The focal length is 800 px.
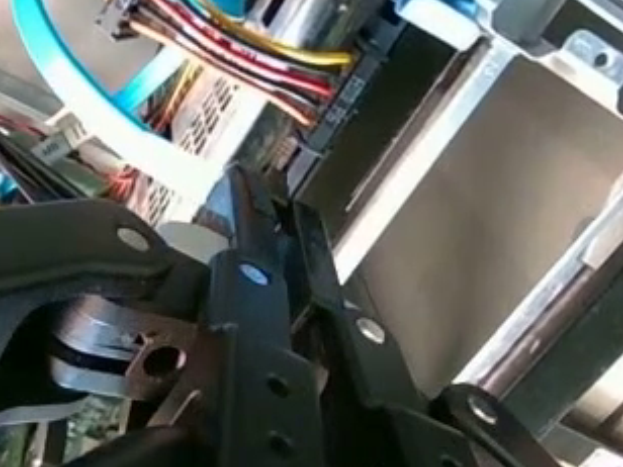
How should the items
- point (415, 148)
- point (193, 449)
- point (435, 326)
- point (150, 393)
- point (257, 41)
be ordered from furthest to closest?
1. point (435, 326)
2. point (415, 148)
3. point (257, 41)
4. point (150, 393)
5. point (193, 449)

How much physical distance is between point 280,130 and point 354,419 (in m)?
0.093

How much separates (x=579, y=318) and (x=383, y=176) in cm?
5.5

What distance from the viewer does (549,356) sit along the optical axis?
0.194 metres

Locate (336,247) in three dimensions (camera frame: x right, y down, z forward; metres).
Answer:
(0.006, 0.004, 0.195)

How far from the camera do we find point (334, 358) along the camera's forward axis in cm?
11.8

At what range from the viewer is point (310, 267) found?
0.137m

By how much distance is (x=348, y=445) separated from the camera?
105mm

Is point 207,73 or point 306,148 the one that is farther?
point 207,73

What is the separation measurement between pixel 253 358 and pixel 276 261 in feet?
0.121

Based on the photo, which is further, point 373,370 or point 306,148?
point 306,148

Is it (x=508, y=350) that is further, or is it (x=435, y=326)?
(x=435, y=326)

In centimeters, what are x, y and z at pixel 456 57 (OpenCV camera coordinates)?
(3.0, -3.7, 17.9)

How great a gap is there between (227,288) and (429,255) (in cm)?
17.9

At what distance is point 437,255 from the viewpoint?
280 mm

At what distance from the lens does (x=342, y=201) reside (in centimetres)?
19.0

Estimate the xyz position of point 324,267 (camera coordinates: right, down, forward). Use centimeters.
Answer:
(0.2, 0.6, 14.0)

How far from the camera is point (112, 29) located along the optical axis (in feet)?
0.528

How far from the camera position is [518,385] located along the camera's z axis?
0.197 m

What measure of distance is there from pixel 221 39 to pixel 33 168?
0.125 m

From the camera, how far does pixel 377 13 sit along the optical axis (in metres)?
0.172

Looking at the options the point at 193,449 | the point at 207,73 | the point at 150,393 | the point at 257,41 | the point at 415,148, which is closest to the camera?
the point at 193,449

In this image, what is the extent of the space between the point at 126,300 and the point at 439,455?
4.6 cm
